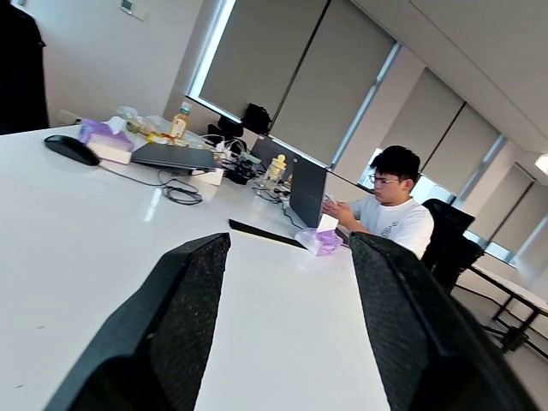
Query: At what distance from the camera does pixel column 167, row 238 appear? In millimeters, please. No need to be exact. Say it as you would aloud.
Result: four hundred forty-two millimetres
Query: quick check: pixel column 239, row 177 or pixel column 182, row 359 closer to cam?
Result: pixel column 182, row 359
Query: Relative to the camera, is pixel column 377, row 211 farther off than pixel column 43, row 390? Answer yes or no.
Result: yes
